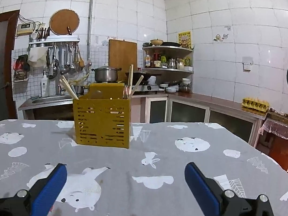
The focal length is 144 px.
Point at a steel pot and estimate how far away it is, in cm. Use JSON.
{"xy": [105, 74], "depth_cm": 137.2}
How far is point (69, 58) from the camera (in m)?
1.447
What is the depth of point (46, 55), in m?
1.280
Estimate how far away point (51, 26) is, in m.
1.232
